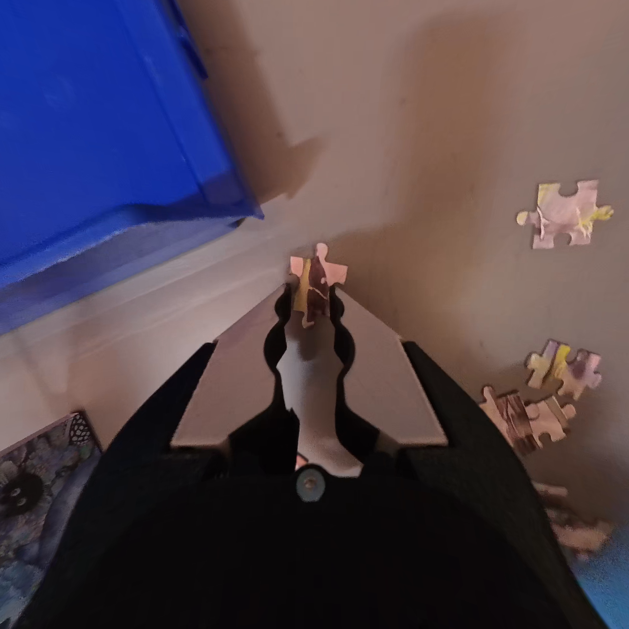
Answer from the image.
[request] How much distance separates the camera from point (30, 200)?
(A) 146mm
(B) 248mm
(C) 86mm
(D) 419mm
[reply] A
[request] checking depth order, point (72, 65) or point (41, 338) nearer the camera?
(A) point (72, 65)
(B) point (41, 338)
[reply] A
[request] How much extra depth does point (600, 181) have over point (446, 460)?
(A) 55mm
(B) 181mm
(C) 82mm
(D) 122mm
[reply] C
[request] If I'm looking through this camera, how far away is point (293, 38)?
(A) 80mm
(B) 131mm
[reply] B
